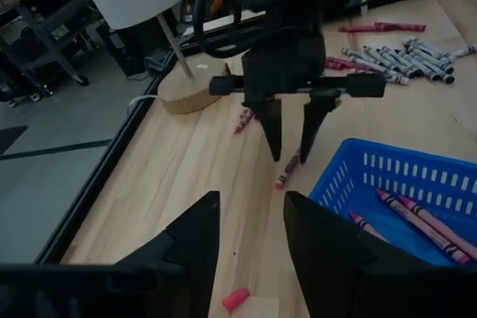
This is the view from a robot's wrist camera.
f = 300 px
To avoid a collision with the blue tray @ <470, 192>, should the gripper sidestep left or right?
=> left
Is the pink crayon @ <475, 253> located at a straight-line distance of at most 14 centimeters from the gripper's fingertips? Return a boolean.
=> false
Compared to the pink crayon @ <475, 253>, which way vertically is the blue tray @ <470, 192> in the image, down or up?
=> up
